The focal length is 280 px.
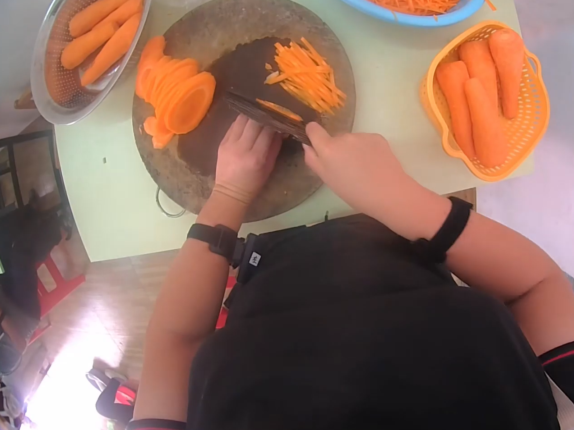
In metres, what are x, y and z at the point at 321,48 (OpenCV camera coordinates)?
(0.037, -0.230, 0.334)

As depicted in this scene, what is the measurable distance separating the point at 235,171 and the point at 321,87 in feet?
0.52

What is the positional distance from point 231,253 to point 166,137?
0.19 meters

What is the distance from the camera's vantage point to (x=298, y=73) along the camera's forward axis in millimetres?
334

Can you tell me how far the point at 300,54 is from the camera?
331mm

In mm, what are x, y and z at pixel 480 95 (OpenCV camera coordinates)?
(274, -176, 305)

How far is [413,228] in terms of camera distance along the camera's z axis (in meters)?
0.25

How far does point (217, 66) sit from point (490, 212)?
1.22 m

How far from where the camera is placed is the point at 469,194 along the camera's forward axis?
1.16m

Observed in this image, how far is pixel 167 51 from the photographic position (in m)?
0.34

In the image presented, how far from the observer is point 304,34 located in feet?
1.07

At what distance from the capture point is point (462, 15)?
0.25 m

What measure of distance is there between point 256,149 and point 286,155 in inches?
2.81

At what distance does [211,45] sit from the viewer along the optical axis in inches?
13.27

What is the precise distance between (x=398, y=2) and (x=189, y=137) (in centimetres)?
35.8

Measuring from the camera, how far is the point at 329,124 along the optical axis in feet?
1.21

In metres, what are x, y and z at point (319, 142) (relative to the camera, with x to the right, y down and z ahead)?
(0.032, -0.074, 0.278)

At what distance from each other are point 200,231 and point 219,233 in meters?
0.03
